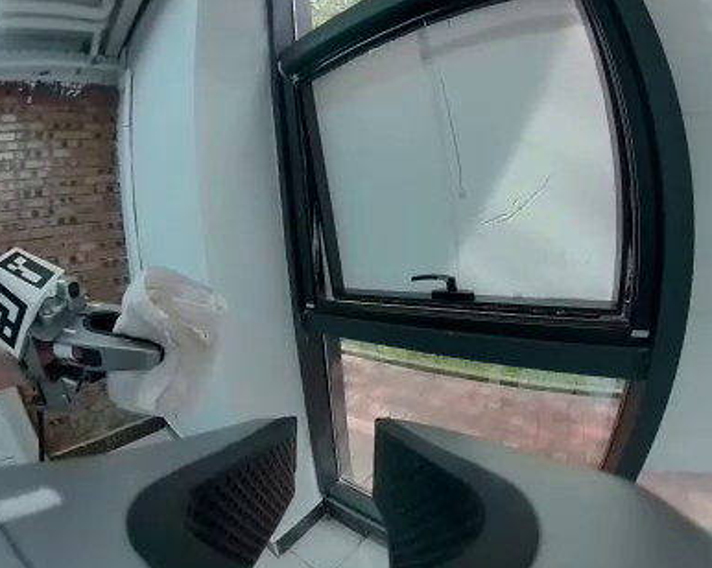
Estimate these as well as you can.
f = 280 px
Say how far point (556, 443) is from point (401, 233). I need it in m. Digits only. 1.427
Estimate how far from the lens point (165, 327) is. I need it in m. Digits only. 0.221
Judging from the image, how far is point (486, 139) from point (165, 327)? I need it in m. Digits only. 0.675
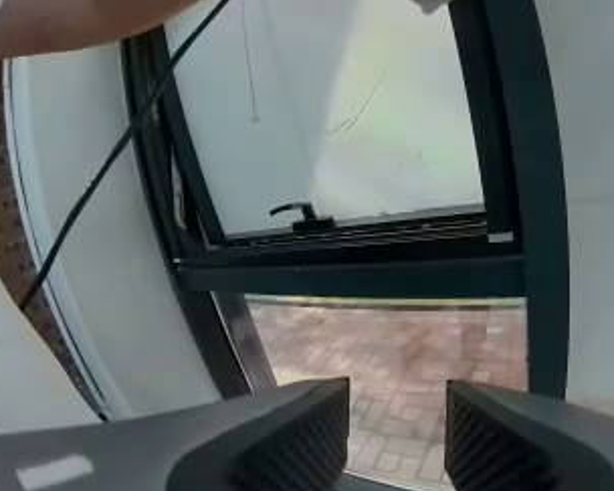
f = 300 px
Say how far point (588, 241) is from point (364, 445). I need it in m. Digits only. 1.215
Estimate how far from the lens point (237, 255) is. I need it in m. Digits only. 0.669
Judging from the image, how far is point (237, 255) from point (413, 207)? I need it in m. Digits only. 0.378
